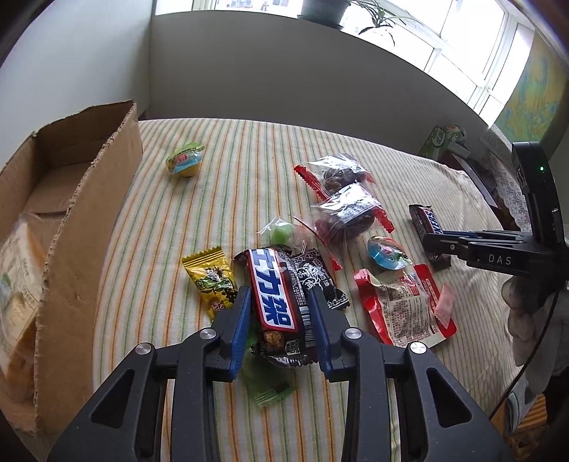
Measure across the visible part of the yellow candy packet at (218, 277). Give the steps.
True span ≈ 2.4 cm
Endpoints: (197, 289), (232, 271)
Span in pixels = sqrt((232 - 197)^2 + (289 - 271)^2) = 39 px
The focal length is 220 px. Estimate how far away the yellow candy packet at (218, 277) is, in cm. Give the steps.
Depth = focal length * true span / span in pixels = 220 * 2.4 / 39 = 13.5 cm
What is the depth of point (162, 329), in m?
0.106
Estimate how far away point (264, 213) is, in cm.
17.5
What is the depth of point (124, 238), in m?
0.133
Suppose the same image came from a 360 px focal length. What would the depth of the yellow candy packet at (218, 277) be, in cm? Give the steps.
Depth = focal length * true span / span in pixels = 360 * 2.4 / 39 = 22.2 cm
